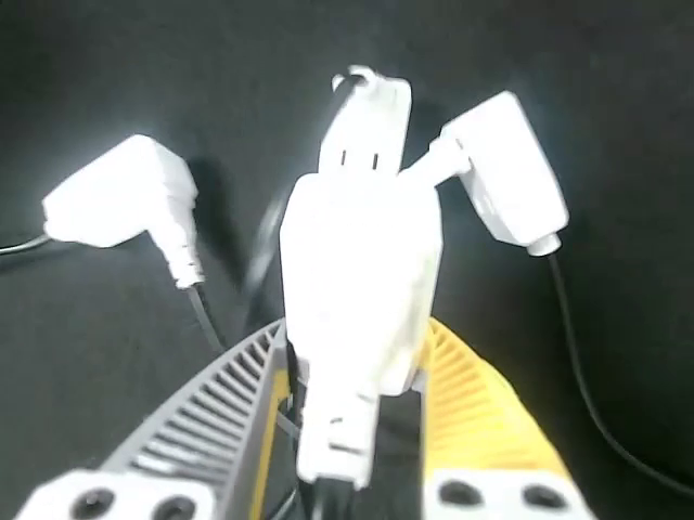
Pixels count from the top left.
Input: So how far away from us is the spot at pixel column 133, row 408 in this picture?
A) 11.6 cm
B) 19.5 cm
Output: B) 19.5 cm
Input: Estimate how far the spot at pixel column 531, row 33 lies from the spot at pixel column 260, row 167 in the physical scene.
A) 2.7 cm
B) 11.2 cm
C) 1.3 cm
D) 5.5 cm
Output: B) 11.2 cm
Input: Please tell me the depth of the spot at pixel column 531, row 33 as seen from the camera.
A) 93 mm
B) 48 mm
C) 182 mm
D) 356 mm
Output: C) 182 mm
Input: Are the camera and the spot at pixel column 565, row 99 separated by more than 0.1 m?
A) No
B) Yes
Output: B) Yes
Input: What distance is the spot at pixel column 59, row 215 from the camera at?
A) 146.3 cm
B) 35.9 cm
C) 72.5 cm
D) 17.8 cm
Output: D) 17.8 cm
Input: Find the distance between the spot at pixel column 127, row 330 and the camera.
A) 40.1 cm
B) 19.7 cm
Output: B) 19.7 cm
